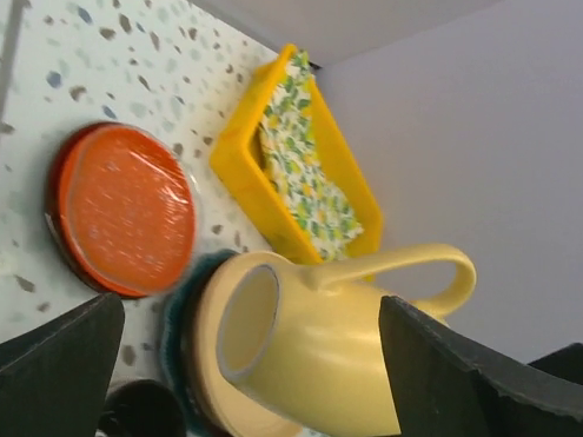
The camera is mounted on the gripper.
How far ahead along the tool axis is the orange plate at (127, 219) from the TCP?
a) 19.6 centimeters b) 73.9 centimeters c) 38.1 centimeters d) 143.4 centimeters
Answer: a)
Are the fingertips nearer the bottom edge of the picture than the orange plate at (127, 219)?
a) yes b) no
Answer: a)
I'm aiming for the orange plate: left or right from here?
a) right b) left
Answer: b)
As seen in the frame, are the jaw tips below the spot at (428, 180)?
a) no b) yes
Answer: b)
